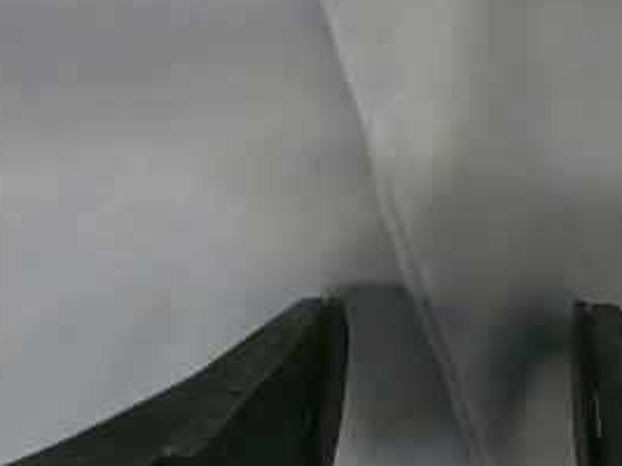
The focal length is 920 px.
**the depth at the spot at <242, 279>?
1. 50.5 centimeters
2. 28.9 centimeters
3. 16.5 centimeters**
3

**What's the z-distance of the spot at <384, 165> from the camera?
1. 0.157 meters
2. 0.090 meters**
1

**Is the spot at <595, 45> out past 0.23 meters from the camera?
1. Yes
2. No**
2

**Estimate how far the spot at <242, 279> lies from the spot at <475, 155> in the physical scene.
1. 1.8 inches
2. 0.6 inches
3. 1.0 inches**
1

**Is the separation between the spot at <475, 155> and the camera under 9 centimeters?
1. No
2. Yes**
1

